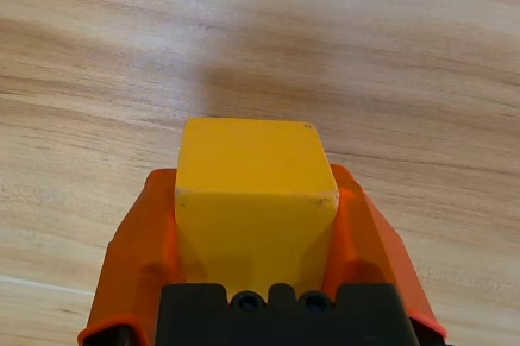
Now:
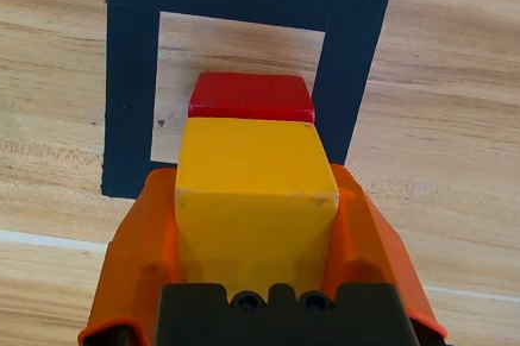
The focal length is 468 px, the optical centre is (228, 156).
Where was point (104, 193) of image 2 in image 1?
out of view
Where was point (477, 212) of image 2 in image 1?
[109, 221]
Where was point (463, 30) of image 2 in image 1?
[40, 44]
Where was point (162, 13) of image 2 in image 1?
out of view
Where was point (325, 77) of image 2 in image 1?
out of view
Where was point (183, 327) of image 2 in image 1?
on the gripper
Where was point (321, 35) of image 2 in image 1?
out of view
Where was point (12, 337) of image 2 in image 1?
out of view
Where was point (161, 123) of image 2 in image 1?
out of view
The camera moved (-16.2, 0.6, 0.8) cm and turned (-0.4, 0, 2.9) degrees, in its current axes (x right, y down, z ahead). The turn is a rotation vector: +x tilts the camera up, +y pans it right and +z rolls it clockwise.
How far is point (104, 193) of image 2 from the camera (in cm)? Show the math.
In image 1: out of view, so can't triangulate
Depth by eye ≈ 20.8 cm
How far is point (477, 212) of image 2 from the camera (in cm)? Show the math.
In image 1: (109, 221)
Lens distortion: small
Without the rotation = (109, 221) rotated by (0.4, 0, -2.9) degrees = (112, 224)
Parallax in x = 112 - 477 = -365 px
Pixels from centre = 112 - 228 = -116 px
Depth = (focal length * move right - pixels from centre * move ahead) / parallax = (468 * (-16.2) - (-116) * 0.8) / (-365) = (-7581.6 - (-92.8)) / (-365) = -7488.8 / (-365) = 20.5 cm
